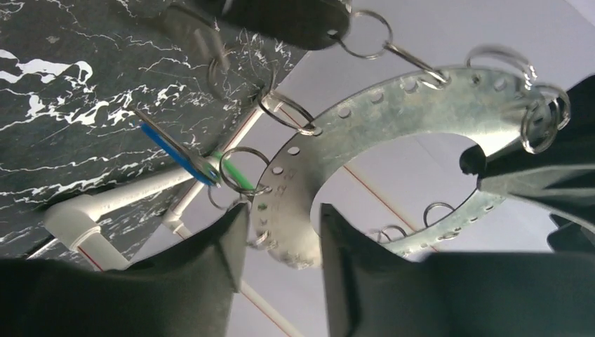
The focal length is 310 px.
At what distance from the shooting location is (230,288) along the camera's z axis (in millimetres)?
103

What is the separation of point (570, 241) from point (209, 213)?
28.02 inches

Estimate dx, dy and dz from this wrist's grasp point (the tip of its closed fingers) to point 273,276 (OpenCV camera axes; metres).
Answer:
(-0.057, 0.260, 0.652)

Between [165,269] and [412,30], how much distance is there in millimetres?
759

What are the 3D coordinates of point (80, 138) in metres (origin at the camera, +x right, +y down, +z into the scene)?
(-0.196, -0.030, 0.271)

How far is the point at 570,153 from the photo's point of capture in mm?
129

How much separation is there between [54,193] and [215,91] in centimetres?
22.7

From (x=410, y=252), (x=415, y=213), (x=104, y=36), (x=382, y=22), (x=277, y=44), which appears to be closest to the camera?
(x=410, y=252)

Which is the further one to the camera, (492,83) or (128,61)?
(128,61)

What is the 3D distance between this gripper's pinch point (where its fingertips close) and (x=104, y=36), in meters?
0.181

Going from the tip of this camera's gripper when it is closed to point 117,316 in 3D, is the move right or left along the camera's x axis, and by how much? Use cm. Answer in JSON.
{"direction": "left", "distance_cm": 1.9}

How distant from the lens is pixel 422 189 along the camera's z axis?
2.418ft

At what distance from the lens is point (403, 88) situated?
0.105m

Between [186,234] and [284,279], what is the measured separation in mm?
275

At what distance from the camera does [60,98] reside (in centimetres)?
22.0

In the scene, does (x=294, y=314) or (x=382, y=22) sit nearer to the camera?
(x=382, y=22)

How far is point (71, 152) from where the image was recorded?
0.906ft

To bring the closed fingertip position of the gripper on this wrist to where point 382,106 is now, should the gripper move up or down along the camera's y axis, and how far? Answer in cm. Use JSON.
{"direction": "up", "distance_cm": 4.1}

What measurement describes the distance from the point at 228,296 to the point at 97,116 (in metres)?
0.245

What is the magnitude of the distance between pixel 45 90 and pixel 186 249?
0.200 m

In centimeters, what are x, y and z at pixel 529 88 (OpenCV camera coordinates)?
(8.8, -3.2, 11.4)

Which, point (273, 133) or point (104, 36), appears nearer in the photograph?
point (104, 36)

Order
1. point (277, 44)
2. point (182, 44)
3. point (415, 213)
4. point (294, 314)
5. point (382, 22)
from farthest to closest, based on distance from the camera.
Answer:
1. point (294, 314)
2. point (415, 213)
3. point (382, 22)
4. point (277, 44)
5. point (182, 44)

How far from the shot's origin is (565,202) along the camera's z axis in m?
0.153

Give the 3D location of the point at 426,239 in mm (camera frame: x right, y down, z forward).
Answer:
(77, 40, 181)

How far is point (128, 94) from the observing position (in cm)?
28.0

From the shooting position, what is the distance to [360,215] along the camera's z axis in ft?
2.466
